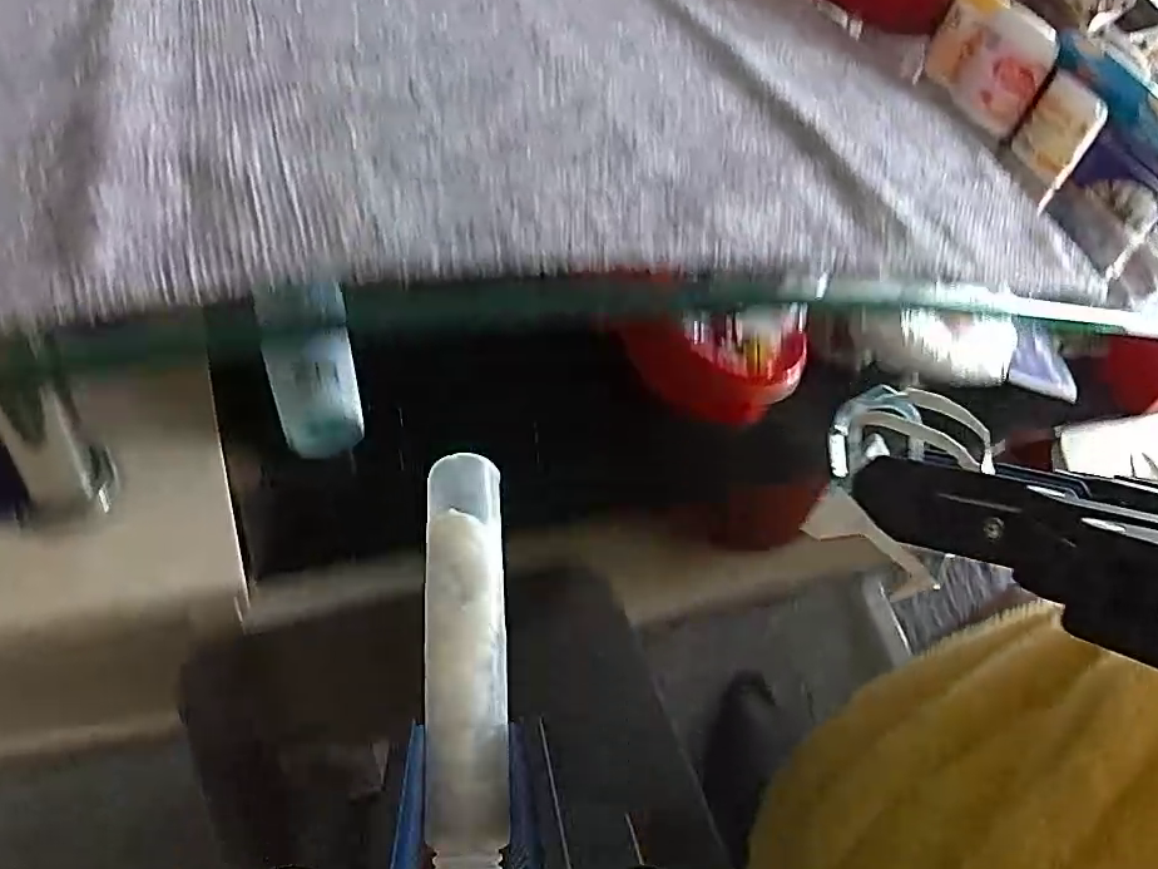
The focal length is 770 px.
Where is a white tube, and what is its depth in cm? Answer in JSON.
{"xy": [465, 495], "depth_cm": 15.1}
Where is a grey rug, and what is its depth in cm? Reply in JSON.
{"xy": [207, 105], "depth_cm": 22.2}
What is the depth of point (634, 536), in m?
0.551
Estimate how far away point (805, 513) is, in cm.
50.3
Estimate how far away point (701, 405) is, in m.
0.422
